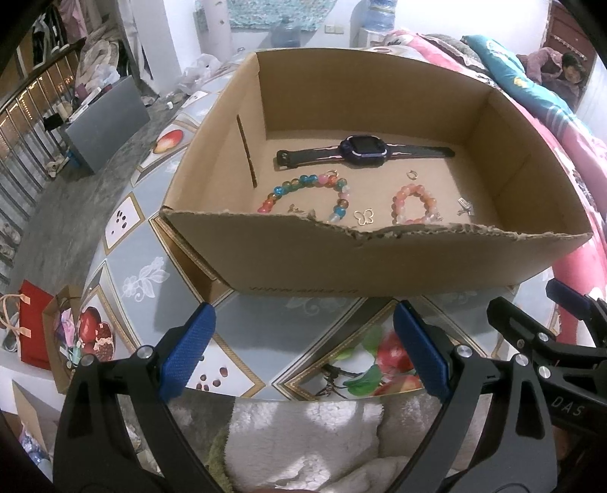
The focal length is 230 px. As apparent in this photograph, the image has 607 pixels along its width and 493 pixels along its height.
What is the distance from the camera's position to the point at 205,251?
0.356ft

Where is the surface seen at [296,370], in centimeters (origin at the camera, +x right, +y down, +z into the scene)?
(-0.6, 9.4, 15.3)

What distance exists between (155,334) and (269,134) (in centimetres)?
25.7

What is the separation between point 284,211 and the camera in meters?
0.214

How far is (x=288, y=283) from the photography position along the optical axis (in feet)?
0.476

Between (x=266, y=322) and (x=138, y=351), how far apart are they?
0.372 feet

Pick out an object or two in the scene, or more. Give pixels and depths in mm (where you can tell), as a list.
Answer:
- tiny gold ring [412,175]
- black strap [362,151]: 234 mm
- small gold butterfly charm [364,218]: 209 mm
- open brown cardboard box [379,262]: 107 mm
- pink-and-orange bead bracelet [415,203]
- bench [129,250]: 198 mm

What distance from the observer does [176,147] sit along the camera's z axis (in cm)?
27.4

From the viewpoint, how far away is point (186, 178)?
0.093 meters

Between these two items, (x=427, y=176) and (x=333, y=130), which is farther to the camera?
(x=333, y=130)

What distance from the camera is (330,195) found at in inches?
8.71

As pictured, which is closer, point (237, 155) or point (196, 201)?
point (196, 201)

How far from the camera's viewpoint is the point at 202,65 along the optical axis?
1.286m

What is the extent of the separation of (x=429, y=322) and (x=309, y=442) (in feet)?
0.454

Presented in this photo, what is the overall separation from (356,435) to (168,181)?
0.327m

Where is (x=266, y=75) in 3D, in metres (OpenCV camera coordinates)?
(-0.042, -0.184, 0.206)

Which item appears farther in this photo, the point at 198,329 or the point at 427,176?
the point at 427,176

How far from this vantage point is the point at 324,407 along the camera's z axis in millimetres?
143
